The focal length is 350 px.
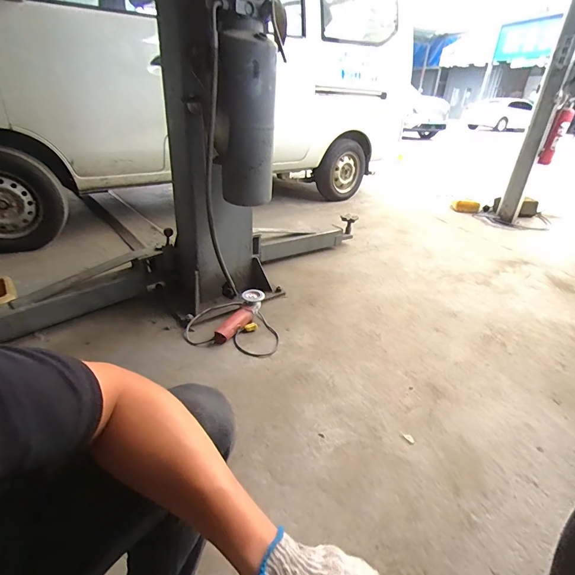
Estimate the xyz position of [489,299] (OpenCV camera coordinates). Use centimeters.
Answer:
(97.9, 5.9, 169.3)

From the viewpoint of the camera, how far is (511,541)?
0.743 meters

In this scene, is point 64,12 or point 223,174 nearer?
point 223,174

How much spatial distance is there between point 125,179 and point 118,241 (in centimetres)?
35.4

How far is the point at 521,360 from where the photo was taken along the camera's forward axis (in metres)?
1.288

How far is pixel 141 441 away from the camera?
31.6 cm

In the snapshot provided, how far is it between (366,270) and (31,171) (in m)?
1.738

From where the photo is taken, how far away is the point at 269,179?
3.974 feet

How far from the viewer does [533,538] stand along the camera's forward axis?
0.751 m

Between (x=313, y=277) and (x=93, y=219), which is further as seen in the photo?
(x=93, y=219)

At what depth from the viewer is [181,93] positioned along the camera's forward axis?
1.100 meters

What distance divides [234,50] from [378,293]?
1.135 m

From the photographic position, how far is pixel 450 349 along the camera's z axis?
131.4 centimetres

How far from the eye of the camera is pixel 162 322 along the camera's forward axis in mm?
1359

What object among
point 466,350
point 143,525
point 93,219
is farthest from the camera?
point 93,219

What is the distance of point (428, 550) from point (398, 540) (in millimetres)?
62

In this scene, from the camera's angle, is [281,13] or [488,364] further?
[488,364]

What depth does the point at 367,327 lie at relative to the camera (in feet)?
4.631

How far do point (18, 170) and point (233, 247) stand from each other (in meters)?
1.140

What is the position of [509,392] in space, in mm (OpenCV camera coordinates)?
(720, 339, 1135)

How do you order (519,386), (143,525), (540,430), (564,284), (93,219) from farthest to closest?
(93,219)
(564,284)
(519,386)
(540,430)
(143,525)

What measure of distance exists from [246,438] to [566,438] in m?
0.911

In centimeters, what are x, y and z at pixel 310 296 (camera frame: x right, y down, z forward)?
(10.6, 4.2, 158.6)
